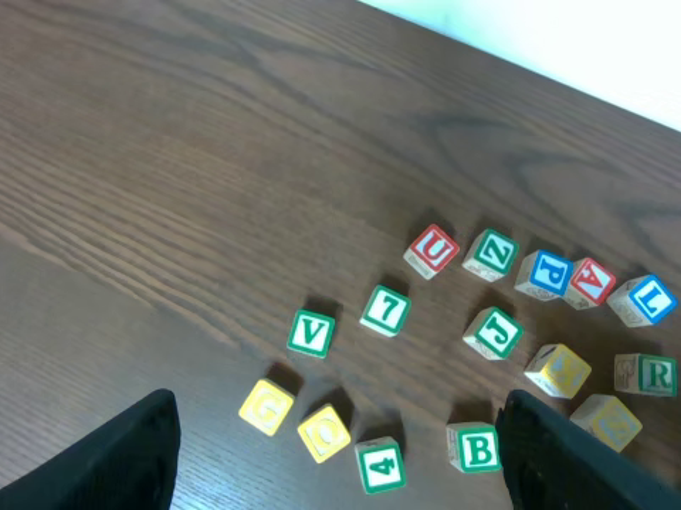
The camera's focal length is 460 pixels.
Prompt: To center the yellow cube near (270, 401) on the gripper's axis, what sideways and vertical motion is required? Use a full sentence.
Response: The sideways and vertical offset from the gripper's axis to the yellow cube near (270, 401) is 0.047 m left and 0.171 m down.

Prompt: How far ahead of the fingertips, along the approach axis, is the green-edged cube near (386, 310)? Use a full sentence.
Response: The gripper's remaining advance to be level with the green-edged cube near (386, 310) is 0.229 m.

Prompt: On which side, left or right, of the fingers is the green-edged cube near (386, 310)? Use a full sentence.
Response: Relative to the gripper, the green-edged cube near (386, 310) is on the right.

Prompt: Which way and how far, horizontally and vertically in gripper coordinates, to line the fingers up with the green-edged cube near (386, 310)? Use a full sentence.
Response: In the end effector's frame, pointing the fingers straight at the green-edged cube near (386, 310) calls for a shift of 0.040 m right and 0.122 m down.

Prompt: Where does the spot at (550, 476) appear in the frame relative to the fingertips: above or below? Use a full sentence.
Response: The spot at (550, 476) appears below the fingertips in the frame.

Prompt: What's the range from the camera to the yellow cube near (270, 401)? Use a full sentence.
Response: The depth at the yellow cube near (270, 401) is 0.335 m.

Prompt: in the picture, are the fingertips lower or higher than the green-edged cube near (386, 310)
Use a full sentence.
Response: In the picture, the fingertips appear lower than the green-edged cube near (386, 310).

